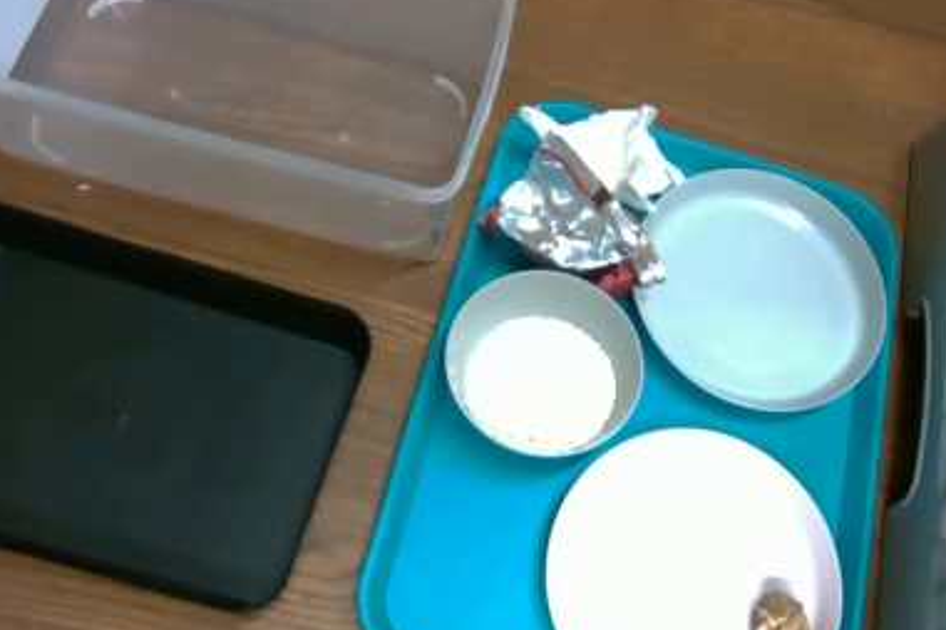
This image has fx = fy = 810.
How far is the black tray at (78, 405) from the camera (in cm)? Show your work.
Physical size: about 19.3 cm
Opposite edges: (27, 552), (120, 241)
Apparent size = sqrt((120 - 27)^2 + (552 - 241)^2) = 325 px
Depth = focal length * physical size / apparent size = 810 * 19.3 / 325 = 48.1 cm
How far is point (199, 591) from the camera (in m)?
0.454
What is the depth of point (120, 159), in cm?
49.0
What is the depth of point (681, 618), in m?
0.493
